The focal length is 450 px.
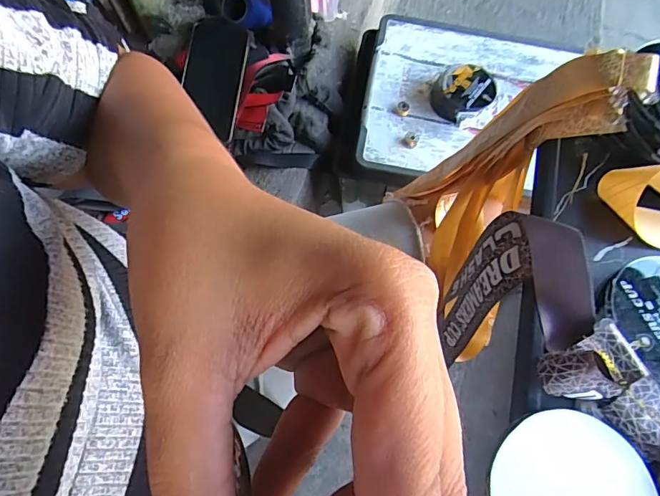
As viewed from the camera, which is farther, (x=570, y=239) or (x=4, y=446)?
(x=570, y=239)

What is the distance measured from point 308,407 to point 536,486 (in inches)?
5.02

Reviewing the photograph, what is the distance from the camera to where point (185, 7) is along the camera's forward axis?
2.448 ft

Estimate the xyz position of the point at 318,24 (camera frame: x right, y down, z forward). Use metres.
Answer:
(-0.019, -0.352, 0.704)

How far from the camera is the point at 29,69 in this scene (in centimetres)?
18.0

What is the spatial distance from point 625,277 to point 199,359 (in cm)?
22.6

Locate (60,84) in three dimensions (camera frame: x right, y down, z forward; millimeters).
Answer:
(-121, -74, 201)

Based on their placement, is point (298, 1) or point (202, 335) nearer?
point (202, 335)

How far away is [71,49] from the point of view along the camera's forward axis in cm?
21.4

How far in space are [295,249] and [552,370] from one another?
0.516 feet

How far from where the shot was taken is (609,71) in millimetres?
247

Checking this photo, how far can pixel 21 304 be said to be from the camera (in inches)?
6.27

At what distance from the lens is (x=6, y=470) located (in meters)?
0.154

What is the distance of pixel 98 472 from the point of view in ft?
0.772

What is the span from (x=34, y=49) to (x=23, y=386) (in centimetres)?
13.3

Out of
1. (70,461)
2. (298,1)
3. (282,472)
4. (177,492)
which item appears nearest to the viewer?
(177,492)

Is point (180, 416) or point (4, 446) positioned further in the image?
point (4, 446)

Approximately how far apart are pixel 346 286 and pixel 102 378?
0.209 metres

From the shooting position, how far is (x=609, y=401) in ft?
0.667

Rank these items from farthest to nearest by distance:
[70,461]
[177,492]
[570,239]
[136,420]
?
[136,420] → [570,239] → [70,461] → [177,492]

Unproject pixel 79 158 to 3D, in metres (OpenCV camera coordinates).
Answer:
(-0.141, -0.051, 0.252)

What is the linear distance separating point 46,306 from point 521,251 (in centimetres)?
22.6

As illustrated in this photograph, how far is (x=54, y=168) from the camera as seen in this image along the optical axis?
0.792 feet
